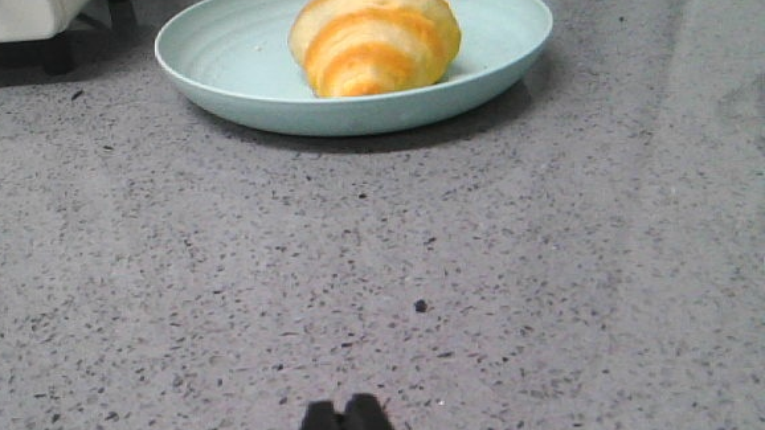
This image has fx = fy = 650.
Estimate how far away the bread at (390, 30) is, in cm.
31.5
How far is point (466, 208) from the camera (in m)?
0.241
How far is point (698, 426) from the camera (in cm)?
15.9
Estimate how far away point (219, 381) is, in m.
0.181
